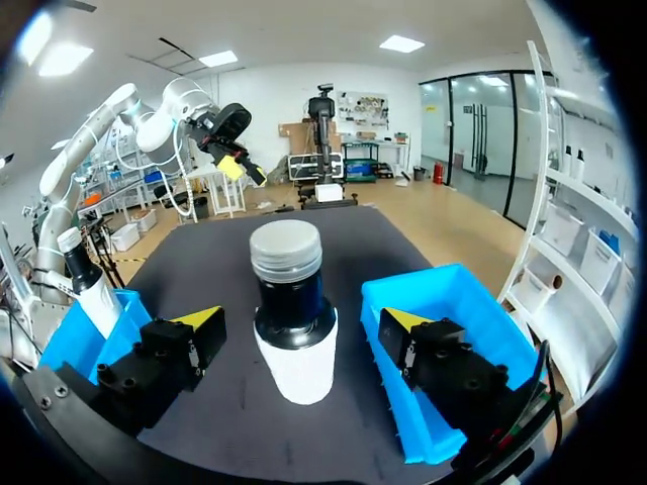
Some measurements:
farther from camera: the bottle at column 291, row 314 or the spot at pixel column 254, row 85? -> spot at pixel column 254, row 85
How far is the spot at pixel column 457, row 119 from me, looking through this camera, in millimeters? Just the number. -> 2923
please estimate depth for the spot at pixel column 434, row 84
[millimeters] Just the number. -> 3145
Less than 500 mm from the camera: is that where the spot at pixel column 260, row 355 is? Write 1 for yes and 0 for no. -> 1
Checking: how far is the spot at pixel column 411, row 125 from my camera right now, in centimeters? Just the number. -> 403.1
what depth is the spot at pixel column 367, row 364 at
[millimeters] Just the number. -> 225
